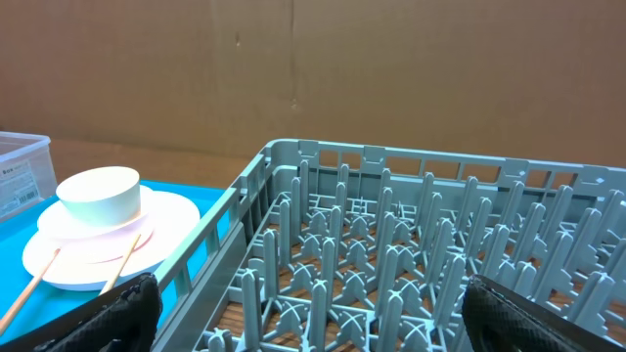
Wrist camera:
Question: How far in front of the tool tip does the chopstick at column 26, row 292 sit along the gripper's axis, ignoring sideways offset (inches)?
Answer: The forward offset of the chopstick at column 26, row 292 from the gripper's fingertips along the gripper's pointing direction is 5.5 inches.

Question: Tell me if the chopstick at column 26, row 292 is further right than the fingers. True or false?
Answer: false

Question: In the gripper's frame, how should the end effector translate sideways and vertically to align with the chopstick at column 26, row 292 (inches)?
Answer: The alignment correction needed for the chopstick at column 26, row 292 in the gripper's own frame is 10.1 inches left and 5.7 inches down.

